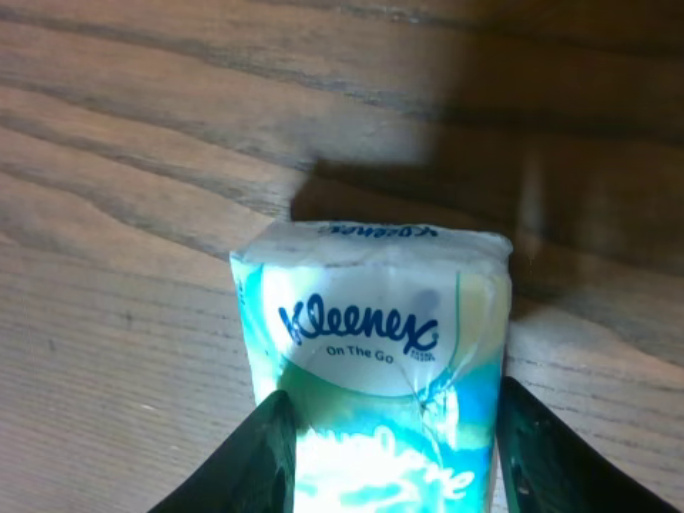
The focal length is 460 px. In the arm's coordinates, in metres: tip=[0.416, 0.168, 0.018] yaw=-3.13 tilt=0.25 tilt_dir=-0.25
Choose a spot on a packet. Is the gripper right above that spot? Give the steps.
Packet: pixel (375, 299)
Going straight down, the gripper lands at: (380, 424)
Offset right in the image ≈ 0.000 m
Offset up in the image ≈ 0.029 m
Image right, in the arm's axes = (cos(yaw), sin(yaw)) = (cos(-3.13), sin(-3.13)) = (-1.000, -0.012)
Image up, in the arm's axes = (-sin(yaw), cos(yaw)) = (0.012, -1.000)
Move = offset right × image right + offset up × image up = 0.000 × (-1.000, -0.012) + 0.029 × (0.012, -1.000) = (0.000, -0.029) m
Goal = tip + move = (0.416, 0.168) + (0.000, -0.029) = (0.416, 0.139) m
Distance to move = √(0.000² + (-0.029)²) = 0.029 m
Lined up (within 0.02 m)? 0.029 ≥ 0.02, so no
